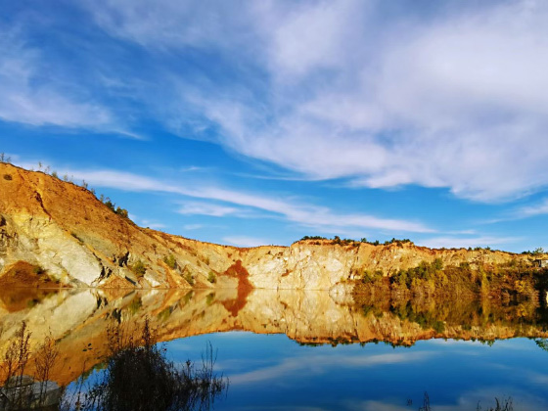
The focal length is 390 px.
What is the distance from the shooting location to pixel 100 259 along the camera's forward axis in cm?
6314

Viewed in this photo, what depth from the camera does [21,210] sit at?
2430 inches

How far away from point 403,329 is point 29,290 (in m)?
43.2

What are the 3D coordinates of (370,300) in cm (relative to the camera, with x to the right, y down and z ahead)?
(1685, 1667, 6808)

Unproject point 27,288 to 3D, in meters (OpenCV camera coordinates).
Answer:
(-31.75, 10.68, 50.43)

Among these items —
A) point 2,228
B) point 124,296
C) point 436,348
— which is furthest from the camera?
point 2,228

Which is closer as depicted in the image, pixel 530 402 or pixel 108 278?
pixel 530 402

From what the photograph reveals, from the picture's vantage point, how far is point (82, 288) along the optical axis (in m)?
57.0

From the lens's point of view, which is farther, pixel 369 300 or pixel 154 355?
pixel 369 300

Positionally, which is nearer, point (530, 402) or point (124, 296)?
point (530, 402)

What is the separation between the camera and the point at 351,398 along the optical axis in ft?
37.6

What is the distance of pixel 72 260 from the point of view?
59.7 meters

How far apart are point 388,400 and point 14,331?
662 inches

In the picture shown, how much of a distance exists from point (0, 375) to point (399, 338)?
21.5m

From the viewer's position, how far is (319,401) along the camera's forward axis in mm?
11011

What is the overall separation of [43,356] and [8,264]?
4889 centimetres

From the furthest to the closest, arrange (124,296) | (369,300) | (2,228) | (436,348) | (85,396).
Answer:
(369,300), (2,228), (124,296), (436,348), (85,396)

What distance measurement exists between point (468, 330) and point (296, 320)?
45.1 ft

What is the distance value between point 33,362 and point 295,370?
9056 mm

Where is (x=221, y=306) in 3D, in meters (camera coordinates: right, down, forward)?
(-5.82, 11.28, 43.42)

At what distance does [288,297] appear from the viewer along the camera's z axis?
7074 cm

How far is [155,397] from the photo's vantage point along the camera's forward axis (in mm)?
9194

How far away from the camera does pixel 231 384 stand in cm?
1246
